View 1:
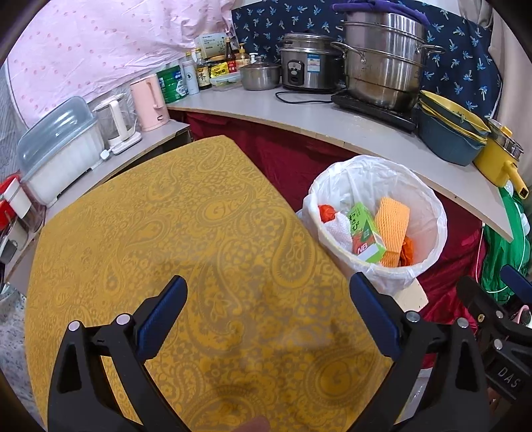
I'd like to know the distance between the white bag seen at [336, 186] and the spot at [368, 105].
333 mm.

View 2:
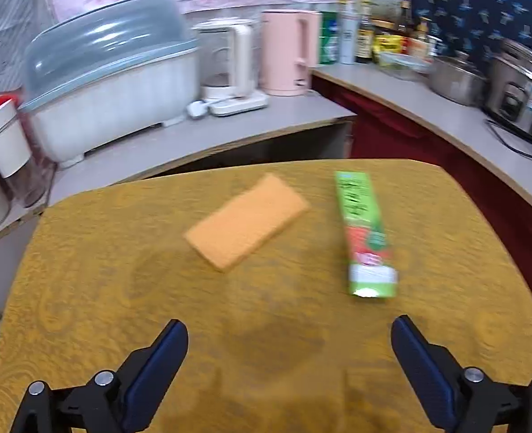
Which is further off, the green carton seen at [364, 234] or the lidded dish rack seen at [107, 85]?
The lidded dish rack.

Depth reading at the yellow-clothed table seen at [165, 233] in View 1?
303 mm.

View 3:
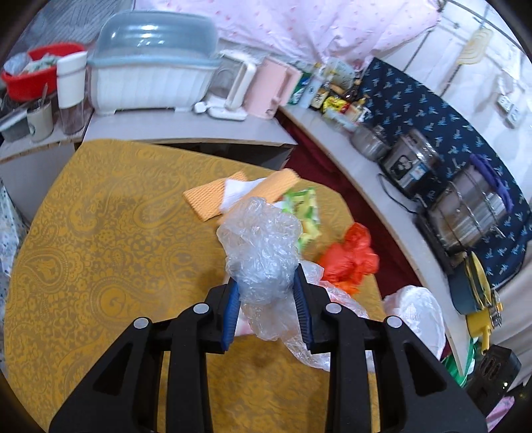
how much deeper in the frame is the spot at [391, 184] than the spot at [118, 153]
431 mm.

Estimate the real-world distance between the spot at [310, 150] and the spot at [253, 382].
750 mm.

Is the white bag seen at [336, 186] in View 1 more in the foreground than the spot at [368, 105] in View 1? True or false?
True.

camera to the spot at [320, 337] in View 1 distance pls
189 mm.

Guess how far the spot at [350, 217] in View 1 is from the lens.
383 mm.

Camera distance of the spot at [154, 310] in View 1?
72 mm.

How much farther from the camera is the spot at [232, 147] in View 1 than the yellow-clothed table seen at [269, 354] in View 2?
271 mm.

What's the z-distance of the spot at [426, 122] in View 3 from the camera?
742 mm.

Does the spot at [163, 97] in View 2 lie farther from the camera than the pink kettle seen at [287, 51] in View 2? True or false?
False.

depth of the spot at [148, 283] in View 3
222 mm.

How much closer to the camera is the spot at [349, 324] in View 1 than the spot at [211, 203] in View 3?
140 mm.

